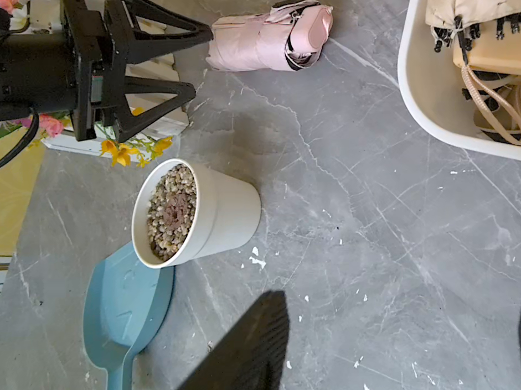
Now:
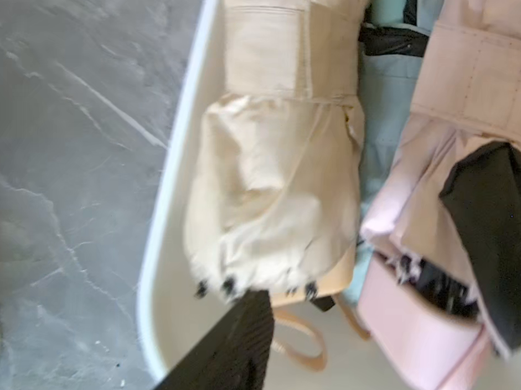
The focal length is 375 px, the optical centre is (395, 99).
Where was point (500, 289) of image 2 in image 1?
moved
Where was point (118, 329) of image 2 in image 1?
[336, 199]
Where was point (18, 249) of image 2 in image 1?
[274, 144]
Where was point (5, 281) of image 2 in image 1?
[265, 167]
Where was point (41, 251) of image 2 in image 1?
[287, 145]
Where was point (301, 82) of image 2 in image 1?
out of view
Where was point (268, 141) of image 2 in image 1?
out of view
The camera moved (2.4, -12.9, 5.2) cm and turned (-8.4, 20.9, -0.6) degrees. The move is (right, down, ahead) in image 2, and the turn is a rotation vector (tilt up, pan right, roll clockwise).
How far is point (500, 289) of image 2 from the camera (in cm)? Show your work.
Same point in image 1: it moved, so can't triangulate
Estimated depth: about 10.6 cm
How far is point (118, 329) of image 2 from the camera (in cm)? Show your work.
Same point in image 1: (336, 199)
Lens distortion: small, but non-square pixels can throw off triangulation
Estimated depth: about 29.3 cm
